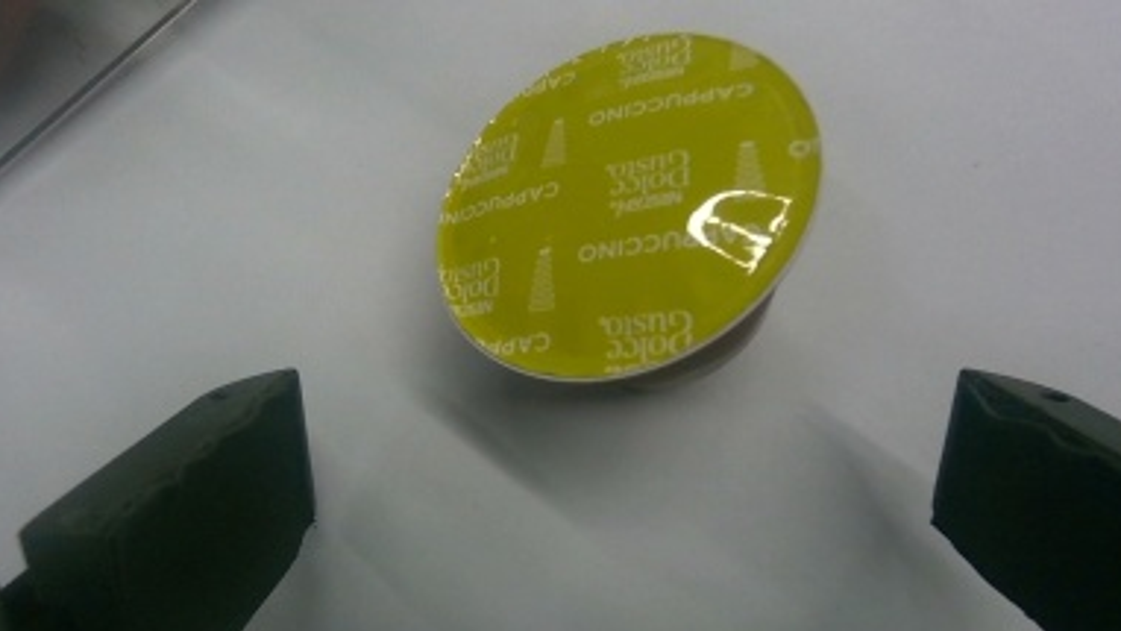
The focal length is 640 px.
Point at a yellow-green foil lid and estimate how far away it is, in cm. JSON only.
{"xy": [632, 195], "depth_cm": 8.1}
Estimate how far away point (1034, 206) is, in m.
0.12
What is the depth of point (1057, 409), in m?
0.07
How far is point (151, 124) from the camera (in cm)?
12.7
